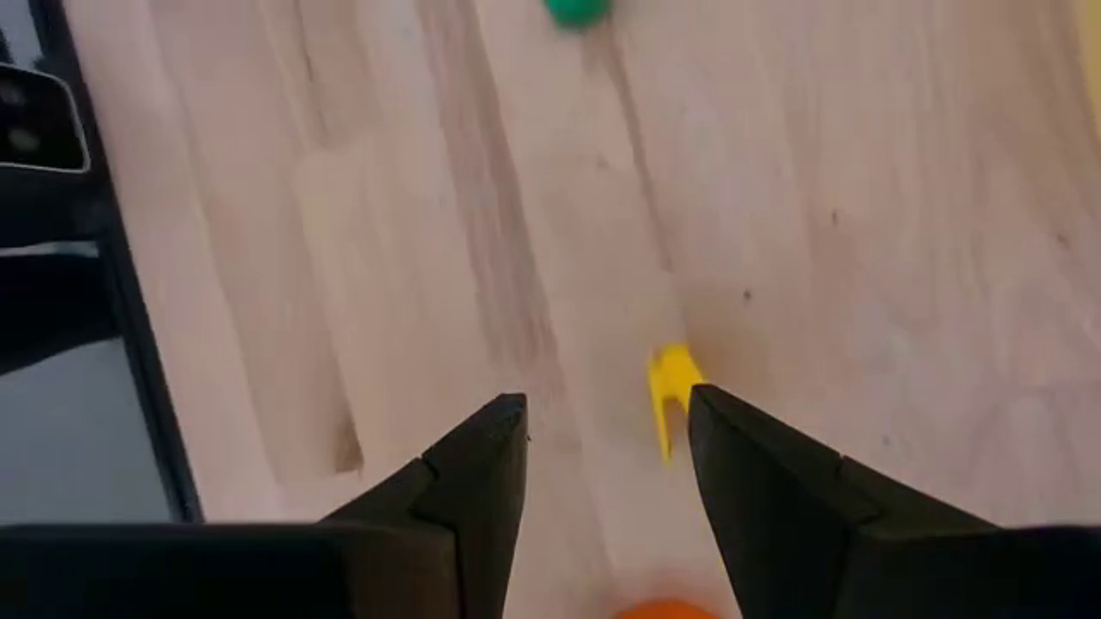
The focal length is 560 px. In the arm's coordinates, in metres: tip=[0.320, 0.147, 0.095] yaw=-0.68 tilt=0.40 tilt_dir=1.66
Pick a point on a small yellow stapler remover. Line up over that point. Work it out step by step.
Small yellow stapler remover: pixel (670, 396)
Where the gripper would land: (656, 346)
Gap right in the image ≈ 0.006 m
Gap up in the image ≈ -0.016 m
Image right, in the arm's axes = (cos(yaw), sin(yaw)) = (cos(-0.68), sin(-0.68)) = (0.778, -0.629)
Image up, in the arm's axes = (-sin(yaw), cos(yaw)) = (0.629, 0.778)
Move = gap right · image right + gap up · image up = 0.006 · (0.778, -0.629) + (-0.016) · (0.629, 0.778) = (-0.005, -0.016) m
New position = tip + move = (0.320, 0.147) + (-0.005, -0.016) = (0.315, 0.131) m
Distance to move = √((-0.005)² + (-0.016)²) = 0.017 m
Lined up before moving (within 0.02 m)? 0.017 < 0.02, so yes
